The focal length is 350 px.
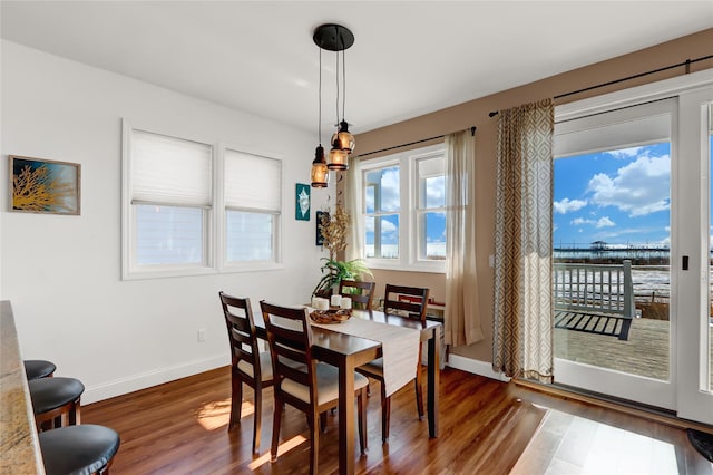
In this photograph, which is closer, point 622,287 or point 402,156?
point 622,287

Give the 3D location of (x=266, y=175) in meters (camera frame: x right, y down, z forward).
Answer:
(-1.08, -0.74, 4.20)

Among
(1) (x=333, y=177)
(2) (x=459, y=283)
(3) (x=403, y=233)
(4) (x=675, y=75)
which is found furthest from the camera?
(1) (x=333, y=177)

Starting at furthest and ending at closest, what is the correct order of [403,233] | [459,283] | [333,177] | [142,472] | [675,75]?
[333,177] → [403,233] → [459,283] → [675,75] → [142,472]

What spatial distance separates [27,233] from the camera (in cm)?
260

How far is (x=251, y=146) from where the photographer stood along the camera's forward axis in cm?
398

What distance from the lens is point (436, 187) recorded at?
4059 mm

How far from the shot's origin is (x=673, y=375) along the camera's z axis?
2570 millimetres

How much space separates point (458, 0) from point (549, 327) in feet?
8.42

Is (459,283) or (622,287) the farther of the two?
(459,283)

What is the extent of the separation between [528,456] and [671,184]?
2213 mm

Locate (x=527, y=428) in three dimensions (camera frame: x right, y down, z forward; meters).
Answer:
(1.21, 1.35, 2.47)

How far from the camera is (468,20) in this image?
7.54 feet

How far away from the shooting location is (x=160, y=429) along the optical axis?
246cm

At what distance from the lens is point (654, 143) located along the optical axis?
271 centimetres

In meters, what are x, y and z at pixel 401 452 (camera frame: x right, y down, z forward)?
(0.29, 1.36, 2.21)

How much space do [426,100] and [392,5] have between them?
1.57 metres

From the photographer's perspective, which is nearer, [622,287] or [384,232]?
[622,287]

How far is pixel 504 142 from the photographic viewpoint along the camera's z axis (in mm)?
3225

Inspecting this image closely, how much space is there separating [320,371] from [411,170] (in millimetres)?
2720

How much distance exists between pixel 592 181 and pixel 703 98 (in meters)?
0.84

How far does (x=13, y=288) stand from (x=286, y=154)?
2.82m

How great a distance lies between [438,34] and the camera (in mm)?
2441
